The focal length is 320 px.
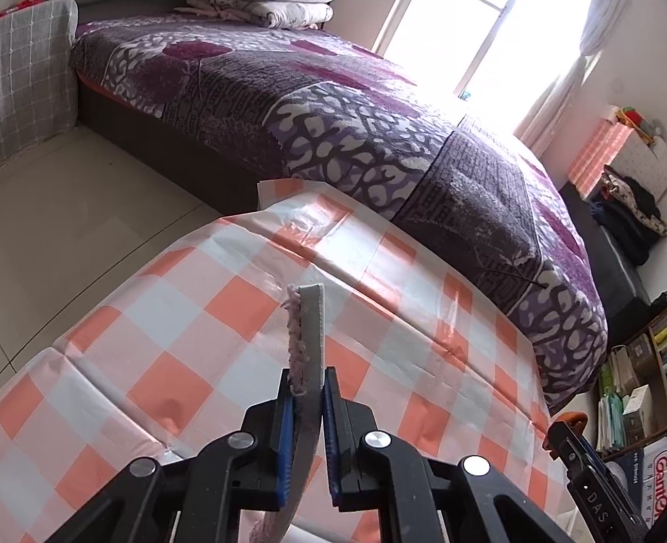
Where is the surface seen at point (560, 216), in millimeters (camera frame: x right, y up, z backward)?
(678, 182, -764)

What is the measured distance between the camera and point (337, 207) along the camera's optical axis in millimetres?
470

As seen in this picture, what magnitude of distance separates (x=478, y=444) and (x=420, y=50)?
8.520ft

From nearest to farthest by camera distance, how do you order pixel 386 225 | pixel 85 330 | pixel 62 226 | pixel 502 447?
pixel 85 330 → pixel 502 447 → pixel 386 225 → pixel 62 226

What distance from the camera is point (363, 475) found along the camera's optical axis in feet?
0.208

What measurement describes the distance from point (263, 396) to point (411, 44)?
8.657 ft

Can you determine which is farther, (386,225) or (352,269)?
(386,225)

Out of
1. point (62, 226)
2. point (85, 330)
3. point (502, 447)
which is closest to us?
point (85, 330)

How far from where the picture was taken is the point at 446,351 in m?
0.356

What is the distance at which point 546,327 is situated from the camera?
47.7 centimetres

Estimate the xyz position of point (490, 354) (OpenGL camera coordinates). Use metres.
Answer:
(0.221, -0.110, -0.394)

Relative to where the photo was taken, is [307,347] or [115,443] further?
[115,443]

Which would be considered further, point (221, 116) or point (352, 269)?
point (221, 116)

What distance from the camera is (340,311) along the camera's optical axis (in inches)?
13.29

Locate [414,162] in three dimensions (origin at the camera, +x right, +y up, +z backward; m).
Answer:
(0.136, 0.183, -0.500)

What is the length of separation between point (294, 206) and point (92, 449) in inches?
14.45

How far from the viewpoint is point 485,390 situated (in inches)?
13.65

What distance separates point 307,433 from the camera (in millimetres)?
100

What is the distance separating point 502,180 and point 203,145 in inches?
25.84

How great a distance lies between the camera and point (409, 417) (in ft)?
0.964

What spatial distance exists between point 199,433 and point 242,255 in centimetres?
19.5

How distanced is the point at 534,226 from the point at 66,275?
38.25 inches

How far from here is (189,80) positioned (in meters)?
0.531
